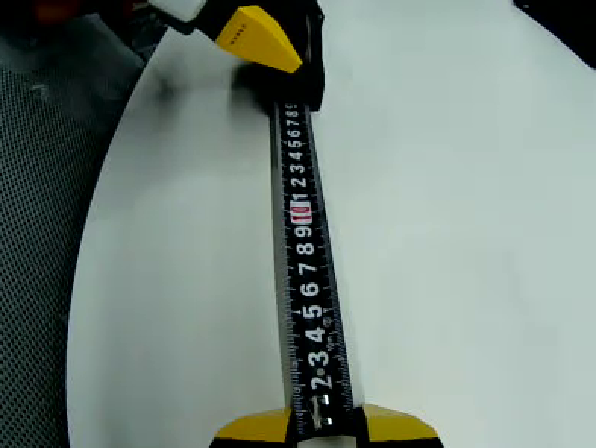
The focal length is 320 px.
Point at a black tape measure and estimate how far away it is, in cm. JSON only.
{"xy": [310, 313], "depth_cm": 13.2}
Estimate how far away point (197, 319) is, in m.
0.145
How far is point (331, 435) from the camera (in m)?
0.108
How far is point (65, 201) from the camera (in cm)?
18.6
